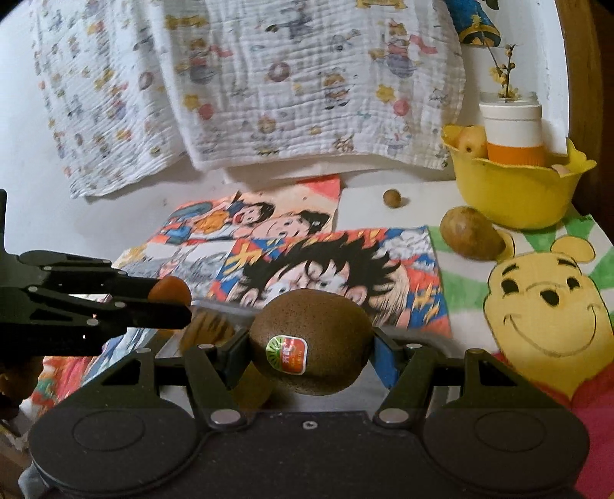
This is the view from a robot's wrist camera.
the yellow bowl located at <514, 192> distance from lens: 25 cm
viewer distance to the pale fruit located at <471, 142>: 31 cm
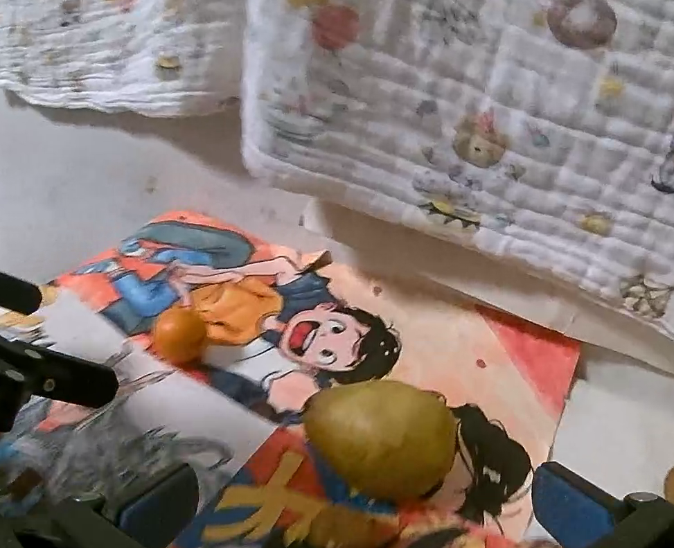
the pear located at <380, 440> distance from lens: 21 cm
viewer distance to the spot at <334, 227>: 36 cm
